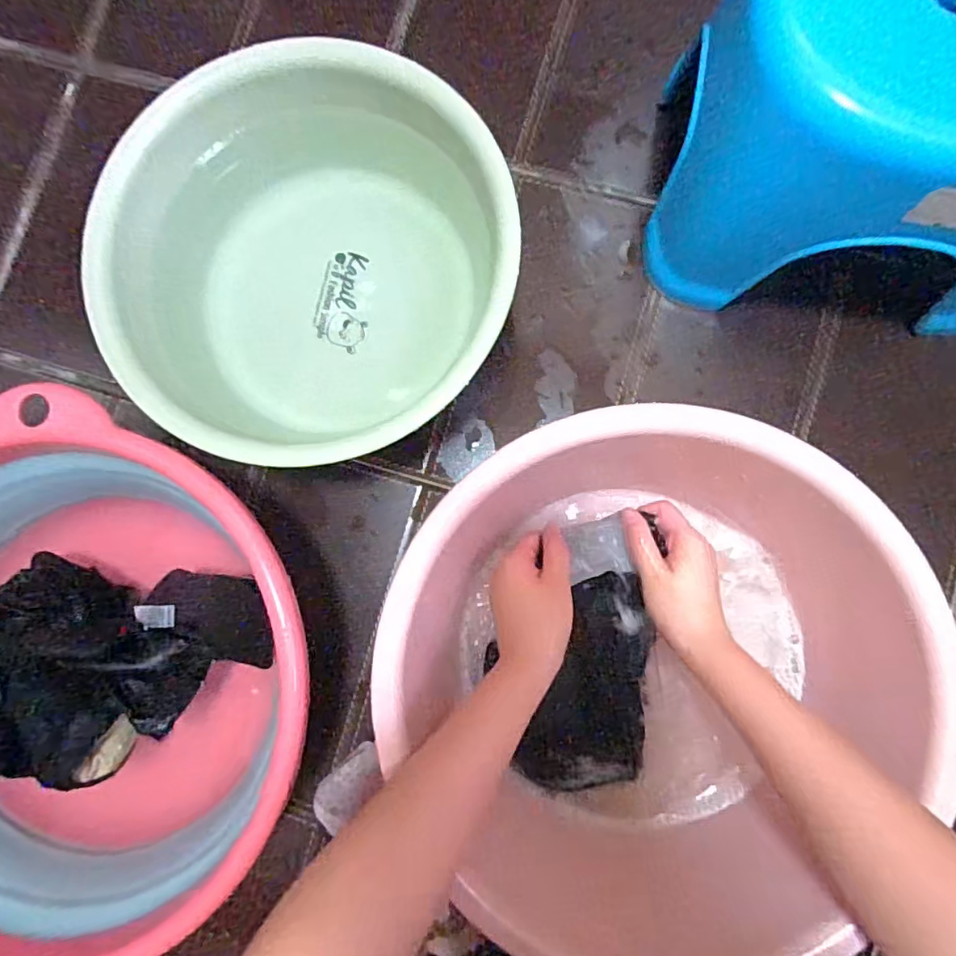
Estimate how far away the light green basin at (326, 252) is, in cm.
46.4
